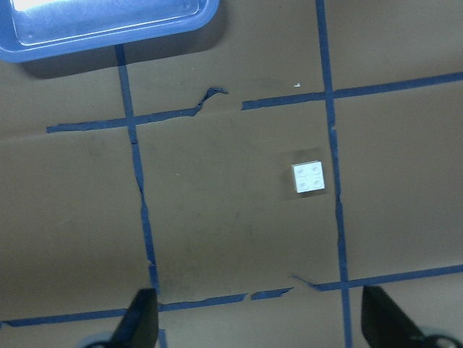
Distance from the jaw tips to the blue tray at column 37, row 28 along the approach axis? Around 25.3 cm to go.
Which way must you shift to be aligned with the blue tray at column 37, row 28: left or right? Left, as far as I can tell.
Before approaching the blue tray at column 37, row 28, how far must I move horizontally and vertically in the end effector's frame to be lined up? Shift 24.0 cm left and 20.0 cm up.
